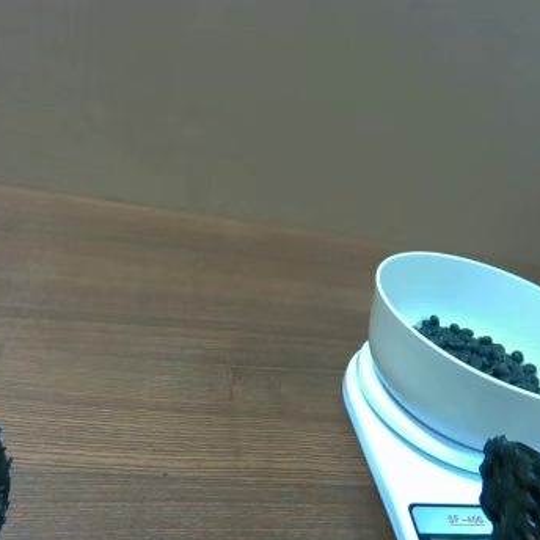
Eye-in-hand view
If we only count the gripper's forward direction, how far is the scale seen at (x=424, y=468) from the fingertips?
15.5 centimeters
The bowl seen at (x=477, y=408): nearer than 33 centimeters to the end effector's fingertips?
yes
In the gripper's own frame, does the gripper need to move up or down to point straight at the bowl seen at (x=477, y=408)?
down
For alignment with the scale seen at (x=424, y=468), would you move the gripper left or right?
right
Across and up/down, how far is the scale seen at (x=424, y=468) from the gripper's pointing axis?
right by 10.1 centimeters; down by 16.2 centimeters
